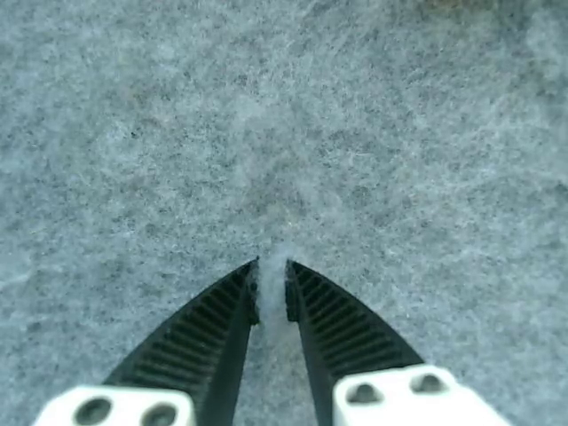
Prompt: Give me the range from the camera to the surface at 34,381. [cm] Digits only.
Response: 14

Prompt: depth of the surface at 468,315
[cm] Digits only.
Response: 13

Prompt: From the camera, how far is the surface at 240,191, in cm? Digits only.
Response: 14

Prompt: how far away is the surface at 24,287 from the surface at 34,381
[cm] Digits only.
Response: 3

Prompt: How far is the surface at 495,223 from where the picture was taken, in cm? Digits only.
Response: 13

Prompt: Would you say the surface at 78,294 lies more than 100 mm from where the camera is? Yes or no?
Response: yes

